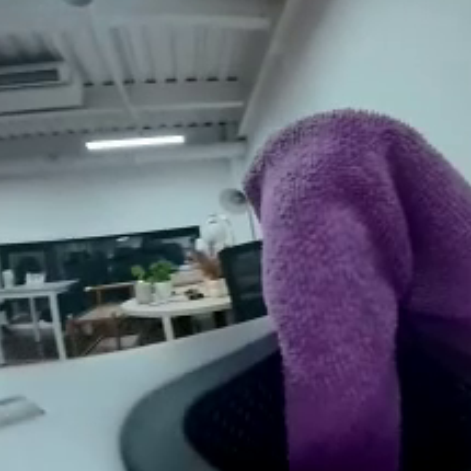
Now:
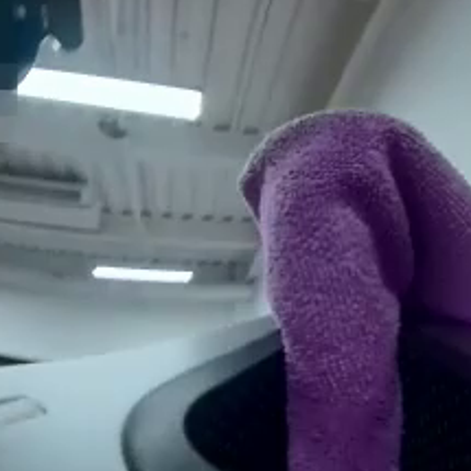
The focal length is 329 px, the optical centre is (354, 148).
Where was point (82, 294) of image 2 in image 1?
[80, 169]
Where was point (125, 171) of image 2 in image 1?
[100, 40]
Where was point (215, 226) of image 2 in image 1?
[201, 87]
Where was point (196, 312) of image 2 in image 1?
[194, 172]
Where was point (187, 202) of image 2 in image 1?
[169, 65]
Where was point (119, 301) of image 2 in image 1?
[117, 170]
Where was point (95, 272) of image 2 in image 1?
[88, 146]
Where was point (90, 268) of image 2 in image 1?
[83, 143]
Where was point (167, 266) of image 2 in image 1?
[159, 131]
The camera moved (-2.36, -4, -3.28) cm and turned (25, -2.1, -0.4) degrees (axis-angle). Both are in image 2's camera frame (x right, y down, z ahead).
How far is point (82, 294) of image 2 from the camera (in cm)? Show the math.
Same point in image 1: (80, 169)
Lens distortion: too large to triangulate
Estimated depth: about 323.9 cm
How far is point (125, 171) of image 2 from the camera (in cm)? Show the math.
Same point in image 1: (100, 40)
Lens distortion: too large to triangulate
Estimated depth: about 268.3 cm
